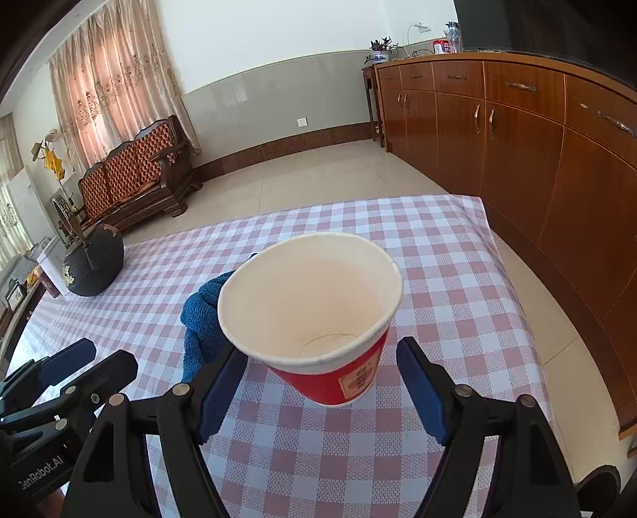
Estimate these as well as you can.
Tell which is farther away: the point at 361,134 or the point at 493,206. the point at 361,134
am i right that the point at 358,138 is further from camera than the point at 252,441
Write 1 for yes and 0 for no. 1
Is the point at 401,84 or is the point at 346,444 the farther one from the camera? the point at 401,84
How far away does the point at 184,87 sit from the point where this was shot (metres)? roughly 1.537 metres
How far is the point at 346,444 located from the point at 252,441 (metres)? roughly 0.057 metres
